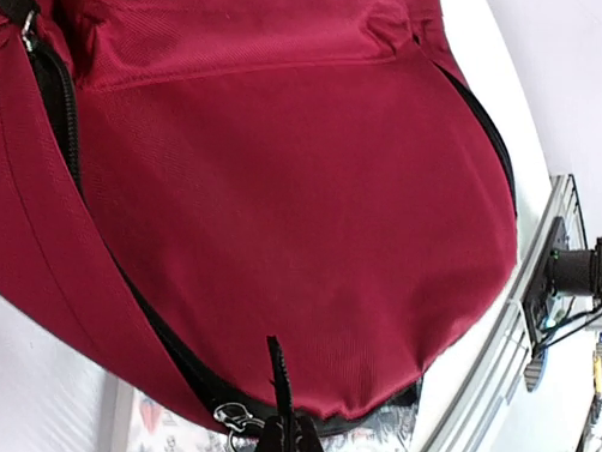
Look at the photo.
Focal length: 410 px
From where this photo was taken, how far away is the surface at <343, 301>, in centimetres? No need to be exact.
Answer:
17 centimetres
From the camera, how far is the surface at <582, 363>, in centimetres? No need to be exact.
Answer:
64 centimetres
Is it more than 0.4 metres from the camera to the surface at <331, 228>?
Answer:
no
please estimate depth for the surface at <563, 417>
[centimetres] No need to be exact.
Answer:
56 centimetres
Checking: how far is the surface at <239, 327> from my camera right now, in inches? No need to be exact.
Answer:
5 inches
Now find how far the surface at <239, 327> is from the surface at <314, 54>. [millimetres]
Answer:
149 millimetres
